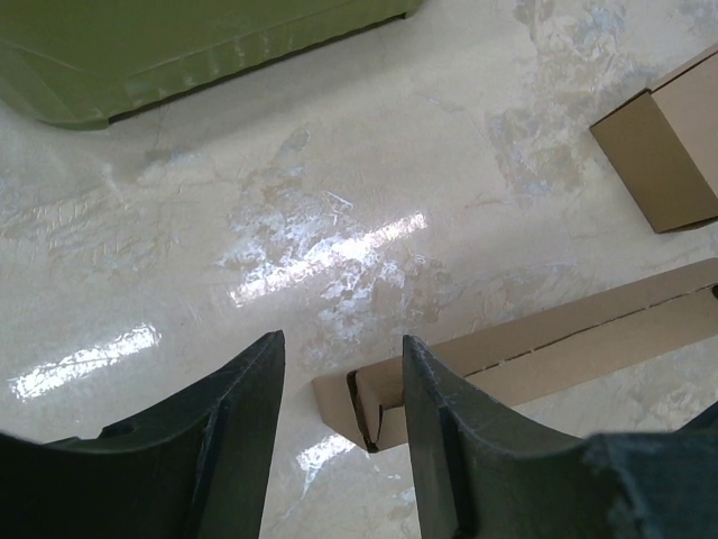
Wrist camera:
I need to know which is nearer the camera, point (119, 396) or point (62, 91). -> Point (62, 91)
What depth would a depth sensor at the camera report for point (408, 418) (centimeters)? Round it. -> Around 13 centimeters
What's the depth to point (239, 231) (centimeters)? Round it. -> Around 29 centimeters
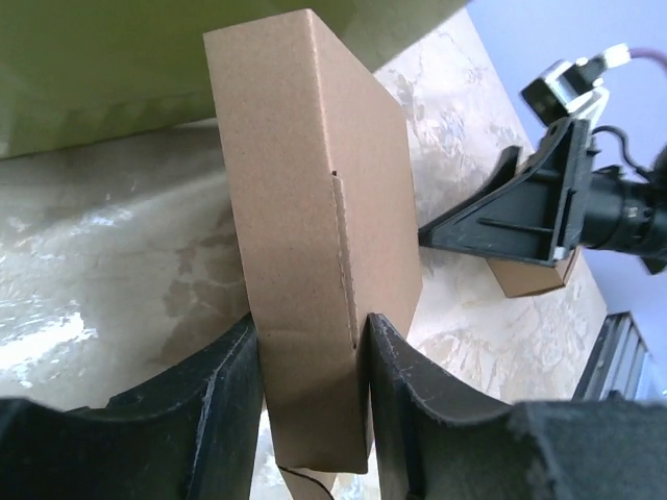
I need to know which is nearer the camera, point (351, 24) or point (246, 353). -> Point (246, 353)
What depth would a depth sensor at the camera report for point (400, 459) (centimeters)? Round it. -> Around 6 centimeters
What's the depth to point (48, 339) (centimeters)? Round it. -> Around 17 centimeters
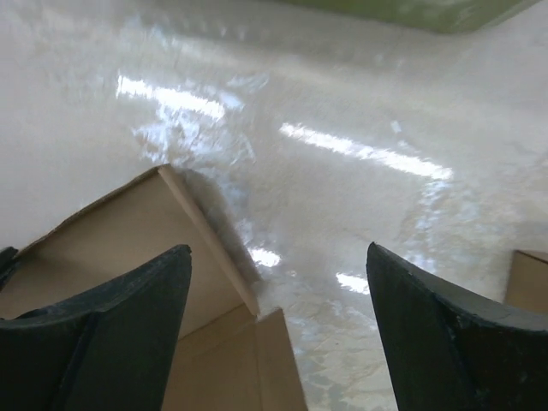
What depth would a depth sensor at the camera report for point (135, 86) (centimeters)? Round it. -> Around 26 centimeters
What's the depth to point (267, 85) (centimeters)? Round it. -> Around 26 centimeters
